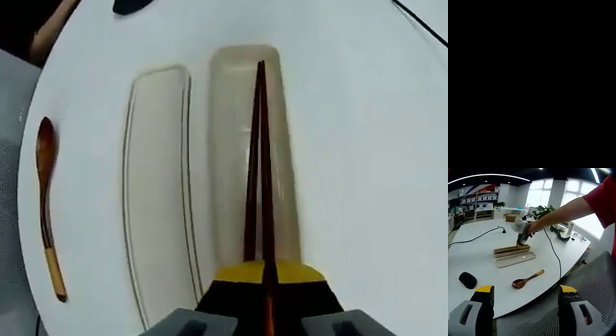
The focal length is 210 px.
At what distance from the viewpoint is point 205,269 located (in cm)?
13.3

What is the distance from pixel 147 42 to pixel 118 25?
0.256 ft

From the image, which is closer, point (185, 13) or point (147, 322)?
point (147, 322)

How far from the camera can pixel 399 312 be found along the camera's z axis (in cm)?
10.4

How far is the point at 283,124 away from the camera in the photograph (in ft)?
0.491

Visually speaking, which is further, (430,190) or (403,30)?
(403,30)

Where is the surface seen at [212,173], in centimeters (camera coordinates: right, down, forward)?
(-0.8, 0.4, 14.6)

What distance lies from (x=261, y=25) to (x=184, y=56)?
0.268ft

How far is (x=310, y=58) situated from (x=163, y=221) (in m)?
0.180

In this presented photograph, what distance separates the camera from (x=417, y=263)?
0.363 ft

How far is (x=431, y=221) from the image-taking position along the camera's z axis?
0.116 meters

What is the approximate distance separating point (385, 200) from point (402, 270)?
6.5cm

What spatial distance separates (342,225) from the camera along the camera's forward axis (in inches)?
5.09

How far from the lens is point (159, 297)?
0.133m

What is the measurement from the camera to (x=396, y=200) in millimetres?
126

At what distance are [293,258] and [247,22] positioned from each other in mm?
214

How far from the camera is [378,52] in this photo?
0.156m

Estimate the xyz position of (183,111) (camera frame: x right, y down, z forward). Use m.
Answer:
(-0.032, -0.043, 0.160)

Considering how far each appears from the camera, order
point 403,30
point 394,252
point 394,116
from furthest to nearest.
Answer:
point 403,30, point 394,116, point 394,252

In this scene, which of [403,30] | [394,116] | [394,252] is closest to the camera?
[394,252]

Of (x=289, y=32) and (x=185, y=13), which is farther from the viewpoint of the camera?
(x=185, y=13)

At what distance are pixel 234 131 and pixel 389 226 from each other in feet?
0.463

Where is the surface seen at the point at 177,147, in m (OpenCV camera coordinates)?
(-0.034, -0.015, 0.154)
